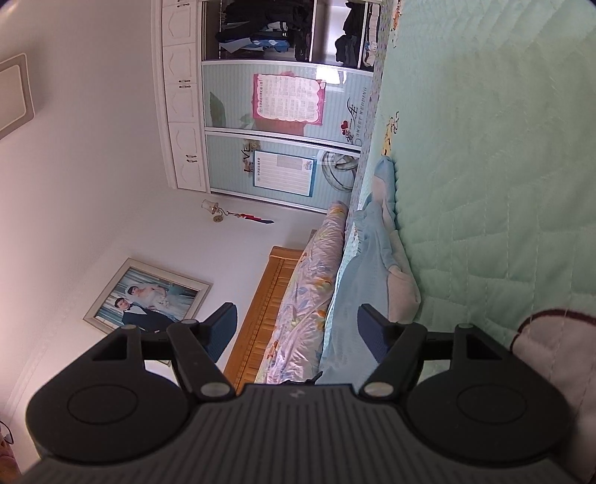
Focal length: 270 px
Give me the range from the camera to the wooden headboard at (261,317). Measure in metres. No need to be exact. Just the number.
1.8
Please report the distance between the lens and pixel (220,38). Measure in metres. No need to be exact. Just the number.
2.0
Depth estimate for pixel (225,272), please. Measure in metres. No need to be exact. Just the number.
2.2
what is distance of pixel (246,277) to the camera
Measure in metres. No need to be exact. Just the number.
2.2
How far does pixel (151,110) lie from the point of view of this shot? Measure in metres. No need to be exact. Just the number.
2.3
